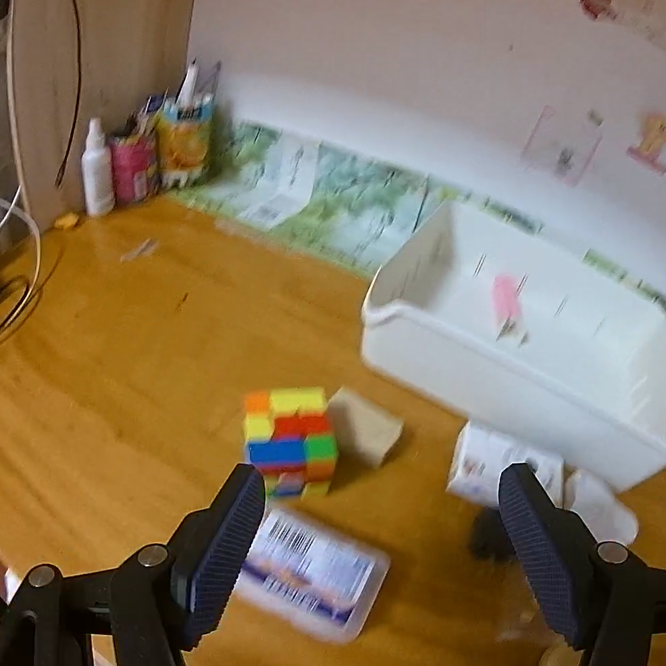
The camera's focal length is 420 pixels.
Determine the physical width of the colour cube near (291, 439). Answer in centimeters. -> 5.7 cm
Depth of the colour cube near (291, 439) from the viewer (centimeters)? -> 24.7 cm
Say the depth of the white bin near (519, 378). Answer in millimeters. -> 301 mm
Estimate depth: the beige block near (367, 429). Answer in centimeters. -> 30.0 cm
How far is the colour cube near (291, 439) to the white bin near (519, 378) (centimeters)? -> 17.2 cm
